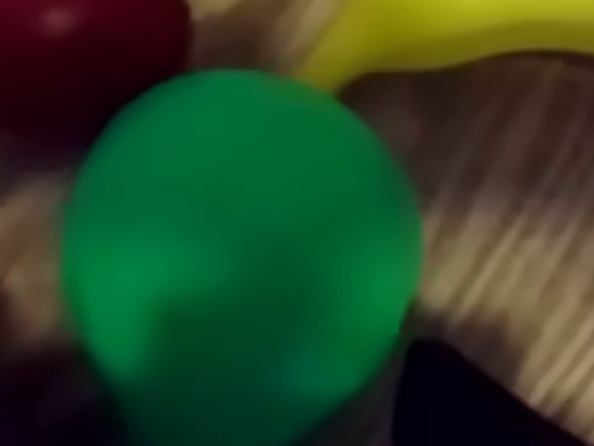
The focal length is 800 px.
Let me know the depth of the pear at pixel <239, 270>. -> Maybe 0.122 m.
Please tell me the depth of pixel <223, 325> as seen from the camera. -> That's 0.123 m.
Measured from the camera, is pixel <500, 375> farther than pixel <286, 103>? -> Yes
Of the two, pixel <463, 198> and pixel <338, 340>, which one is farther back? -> It's pixel <463, 198>.
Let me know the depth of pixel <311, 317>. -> Depth: 0.125 m.
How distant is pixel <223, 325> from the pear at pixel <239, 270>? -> Around 0.009 m.
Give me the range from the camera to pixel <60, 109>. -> It's roughly 0.147 m from the lens.
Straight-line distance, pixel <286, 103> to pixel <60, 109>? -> Just about 0.047 m.
